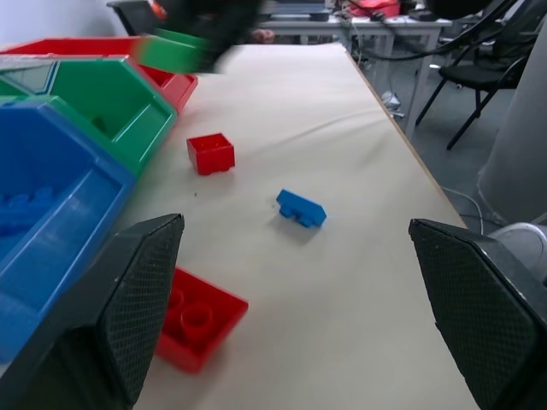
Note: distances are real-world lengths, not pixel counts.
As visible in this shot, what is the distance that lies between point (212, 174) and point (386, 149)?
0.16 m

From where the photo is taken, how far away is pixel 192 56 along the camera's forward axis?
0.23 meters

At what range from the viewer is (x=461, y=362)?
7.5 cm

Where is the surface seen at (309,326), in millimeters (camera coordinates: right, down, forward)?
(17, 55, 153)

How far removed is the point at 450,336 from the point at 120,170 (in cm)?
19.0

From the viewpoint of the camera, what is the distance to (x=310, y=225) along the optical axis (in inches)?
8.57

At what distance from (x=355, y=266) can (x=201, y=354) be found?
0.10 metres

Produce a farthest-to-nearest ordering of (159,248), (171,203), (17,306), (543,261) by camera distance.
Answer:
(543,261) → (171,203) → (17,306) → (159,248)

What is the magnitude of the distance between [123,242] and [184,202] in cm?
17.2

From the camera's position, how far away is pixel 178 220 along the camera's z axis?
0.10 meters

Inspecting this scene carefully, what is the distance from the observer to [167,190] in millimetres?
257

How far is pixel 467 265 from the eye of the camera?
74 mm

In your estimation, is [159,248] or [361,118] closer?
[159,248]

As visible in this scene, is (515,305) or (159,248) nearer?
(515,305)

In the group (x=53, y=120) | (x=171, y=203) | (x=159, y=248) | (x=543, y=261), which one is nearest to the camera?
(x=159, y=248)

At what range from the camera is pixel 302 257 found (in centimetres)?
19.4

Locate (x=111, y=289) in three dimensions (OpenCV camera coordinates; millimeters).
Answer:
(-29, 15, 60)

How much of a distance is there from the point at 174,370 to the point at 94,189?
0.11 m

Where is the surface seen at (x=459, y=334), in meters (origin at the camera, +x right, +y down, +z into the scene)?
(0.043, 0.029, 0.076)

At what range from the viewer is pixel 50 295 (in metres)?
0.13

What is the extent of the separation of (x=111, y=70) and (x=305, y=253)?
228mm

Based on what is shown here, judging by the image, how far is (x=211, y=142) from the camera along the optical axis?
0.936ft

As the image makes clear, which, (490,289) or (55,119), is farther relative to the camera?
(55,119)
